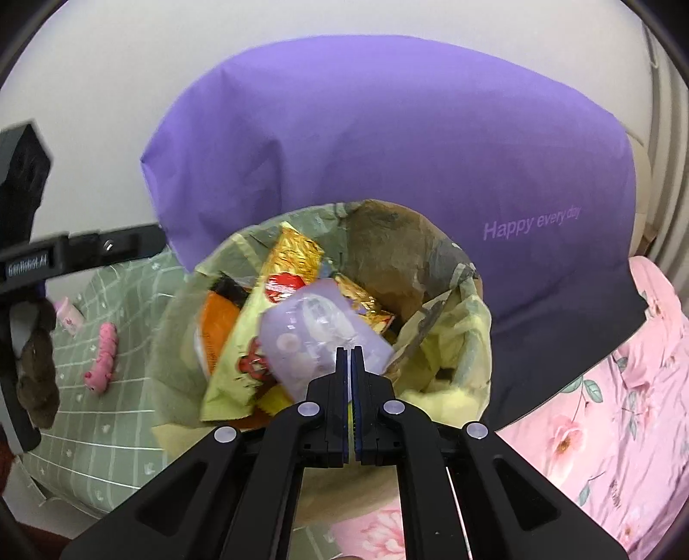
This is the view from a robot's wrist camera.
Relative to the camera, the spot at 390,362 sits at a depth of 14.8 centimetres.
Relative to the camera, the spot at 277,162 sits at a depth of 24.0 centimetres.
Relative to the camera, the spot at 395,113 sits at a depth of 23.0 centimetres.
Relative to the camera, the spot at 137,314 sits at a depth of 30.6 centimetres.
